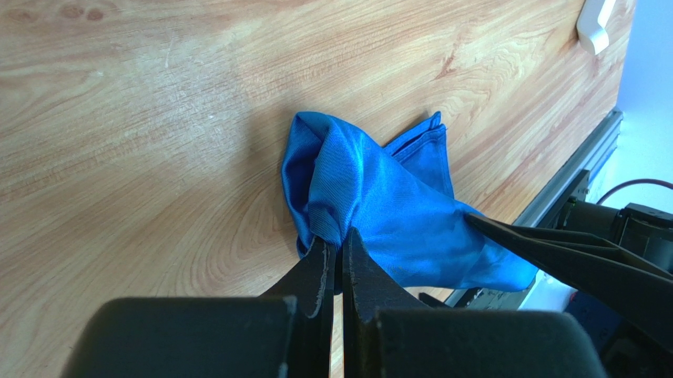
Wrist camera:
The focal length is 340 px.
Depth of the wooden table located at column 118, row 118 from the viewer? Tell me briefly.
Roughly 11.0 centimeters.
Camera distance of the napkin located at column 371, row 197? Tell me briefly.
Somewhere near 16.5 centimeters.
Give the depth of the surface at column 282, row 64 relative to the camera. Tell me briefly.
Its depth is about 14.4 centimeters.
